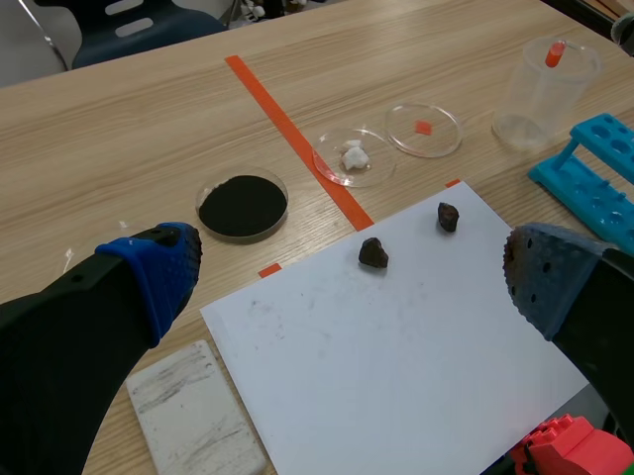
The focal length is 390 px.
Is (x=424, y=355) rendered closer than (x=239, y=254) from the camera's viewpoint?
Yes

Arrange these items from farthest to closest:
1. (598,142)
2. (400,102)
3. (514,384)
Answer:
1. (400,102)
2. (598,142)
3. (514,384)

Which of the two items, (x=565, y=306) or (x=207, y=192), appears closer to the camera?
(x=565, y=306)

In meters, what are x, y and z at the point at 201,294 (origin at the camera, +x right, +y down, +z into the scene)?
(-0.100, 0.042, 0.328)

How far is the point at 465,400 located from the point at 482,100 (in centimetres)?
38.0

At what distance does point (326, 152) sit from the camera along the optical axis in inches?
16.84

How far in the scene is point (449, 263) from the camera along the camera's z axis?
0.36 meters

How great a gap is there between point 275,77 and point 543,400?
456 mm

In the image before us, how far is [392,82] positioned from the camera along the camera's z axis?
20.06 inches

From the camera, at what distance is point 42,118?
43.7 centimetres

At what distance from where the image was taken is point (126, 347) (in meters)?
0.09

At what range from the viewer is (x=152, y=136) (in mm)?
430

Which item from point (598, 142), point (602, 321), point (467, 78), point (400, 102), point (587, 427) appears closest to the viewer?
point (602, 321)

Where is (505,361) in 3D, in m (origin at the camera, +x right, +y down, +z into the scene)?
(0.148, 0.094, 0.310)

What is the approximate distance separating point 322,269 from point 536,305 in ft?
0.84

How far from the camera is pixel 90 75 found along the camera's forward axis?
0.48 m

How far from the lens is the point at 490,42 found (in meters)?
0.58

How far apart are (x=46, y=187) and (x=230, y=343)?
0.26 meters

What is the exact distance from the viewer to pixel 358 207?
389mm

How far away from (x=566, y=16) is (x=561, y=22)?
21mm

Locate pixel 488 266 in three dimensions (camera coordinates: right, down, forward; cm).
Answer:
(15.5, 2.0, 35.8)

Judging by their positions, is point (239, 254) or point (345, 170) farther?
point (345, 170)
